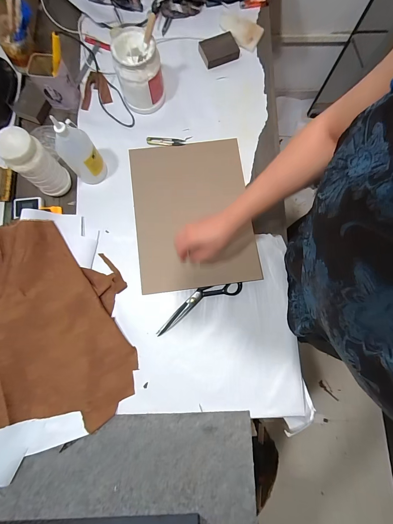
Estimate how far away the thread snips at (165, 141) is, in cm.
71.9
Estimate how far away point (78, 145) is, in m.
0.566
